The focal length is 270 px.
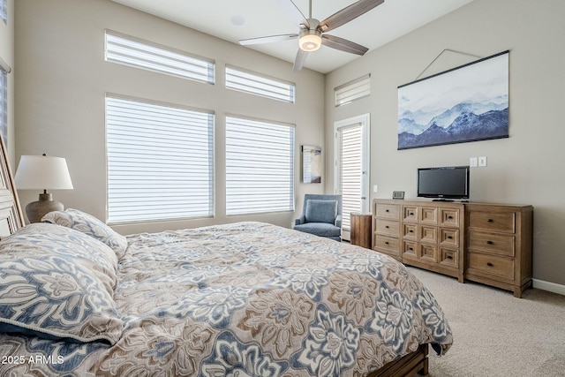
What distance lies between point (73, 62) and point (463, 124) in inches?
191

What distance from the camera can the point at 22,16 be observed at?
2.90m

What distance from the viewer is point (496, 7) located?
10.3 ft

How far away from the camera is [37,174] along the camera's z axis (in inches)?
95.3

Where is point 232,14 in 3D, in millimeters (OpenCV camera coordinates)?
(-676, -2356, 3611)

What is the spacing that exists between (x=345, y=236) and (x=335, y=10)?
12.1 ft

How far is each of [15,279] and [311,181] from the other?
4.79 m

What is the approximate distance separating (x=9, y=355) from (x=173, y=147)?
11.5ft

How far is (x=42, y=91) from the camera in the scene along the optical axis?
2998mm

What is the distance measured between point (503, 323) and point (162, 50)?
491cm

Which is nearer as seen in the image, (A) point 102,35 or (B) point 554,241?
(B) point 554,241

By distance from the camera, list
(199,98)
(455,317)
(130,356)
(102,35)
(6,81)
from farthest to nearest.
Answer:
(199,98) → (102,35) → (6,81) → (455,317) → (130,356)

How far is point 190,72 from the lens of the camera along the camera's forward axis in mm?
3994

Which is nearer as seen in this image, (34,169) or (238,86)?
(34,169)

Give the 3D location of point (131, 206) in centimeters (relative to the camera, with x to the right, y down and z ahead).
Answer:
(-204, 24, 361)

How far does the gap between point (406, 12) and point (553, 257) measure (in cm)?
337

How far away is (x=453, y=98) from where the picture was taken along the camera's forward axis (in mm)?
3508

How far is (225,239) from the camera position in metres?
2.15

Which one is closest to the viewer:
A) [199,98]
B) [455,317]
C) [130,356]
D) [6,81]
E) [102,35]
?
[130,356]

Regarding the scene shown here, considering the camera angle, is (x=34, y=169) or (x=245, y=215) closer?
(x=34, y=169)

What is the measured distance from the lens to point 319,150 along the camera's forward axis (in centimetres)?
541

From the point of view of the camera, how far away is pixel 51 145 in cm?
306

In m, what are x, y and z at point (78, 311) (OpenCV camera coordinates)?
(-0.59, 0.35, 0.77)
